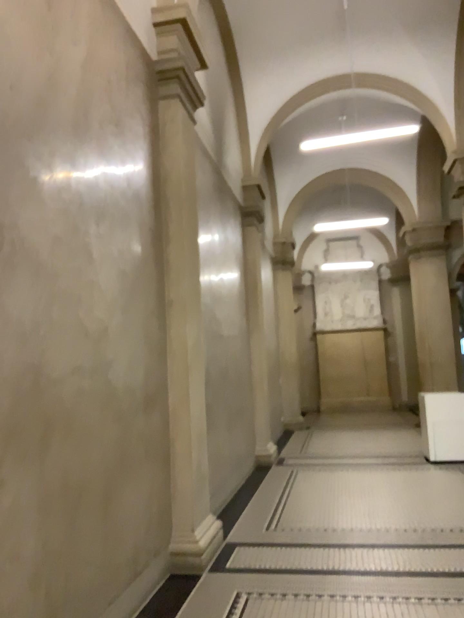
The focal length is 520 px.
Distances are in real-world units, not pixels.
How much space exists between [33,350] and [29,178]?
2.71ft

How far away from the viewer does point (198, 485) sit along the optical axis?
4512 mm

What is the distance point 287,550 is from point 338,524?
595 millimetres

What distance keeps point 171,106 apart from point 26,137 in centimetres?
241

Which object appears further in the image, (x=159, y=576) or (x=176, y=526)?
(x=176, y=526)

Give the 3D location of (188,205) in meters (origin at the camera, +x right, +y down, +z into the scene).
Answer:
(-0.39, -0.91, 4.62)

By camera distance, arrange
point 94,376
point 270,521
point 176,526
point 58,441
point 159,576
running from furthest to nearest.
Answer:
point 270,521, point 176,526, point 159,576, point 94,376, point 58,441

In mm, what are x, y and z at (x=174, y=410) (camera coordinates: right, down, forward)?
(-488, 855, 4320)

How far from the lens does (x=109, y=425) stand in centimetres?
321

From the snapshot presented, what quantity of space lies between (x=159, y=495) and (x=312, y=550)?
1.34 m

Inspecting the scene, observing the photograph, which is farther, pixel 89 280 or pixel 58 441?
pixel 89 280

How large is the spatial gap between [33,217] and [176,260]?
1.98 m

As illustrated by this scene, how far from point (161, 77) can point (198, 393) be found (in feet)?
9.21

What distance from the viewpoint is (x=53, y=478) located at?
2.55 metres

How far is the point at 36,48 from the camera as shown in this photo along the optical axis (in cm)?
267

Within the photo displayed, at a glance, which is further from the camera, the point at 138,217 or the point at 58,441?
the point at 138,217

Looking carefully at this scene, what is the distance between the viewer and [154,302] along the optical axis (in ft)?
13.6

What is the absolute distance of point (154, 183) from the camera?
4340 millimetres

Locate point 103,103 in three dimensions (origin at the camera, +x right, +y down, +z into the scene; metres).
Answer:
(-0.86, -1.35, 3.47)

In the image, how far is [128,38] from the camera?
400 cm

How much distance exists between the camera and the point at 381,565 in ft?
12.9

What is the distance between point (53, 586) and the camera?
2.48 m

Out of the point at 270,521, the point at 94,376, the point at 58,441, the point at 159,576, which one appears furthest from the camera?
the point at 270,521
